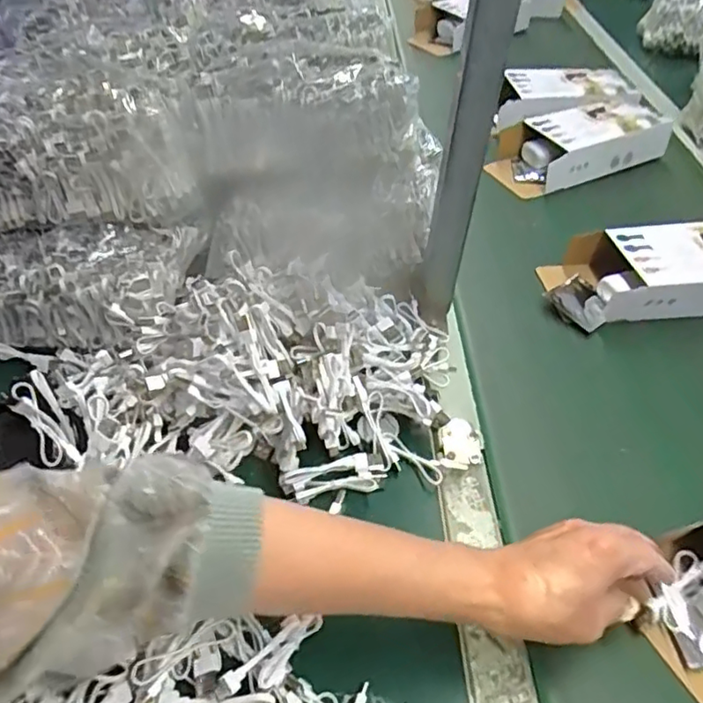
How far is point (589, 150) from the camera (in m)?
0.803
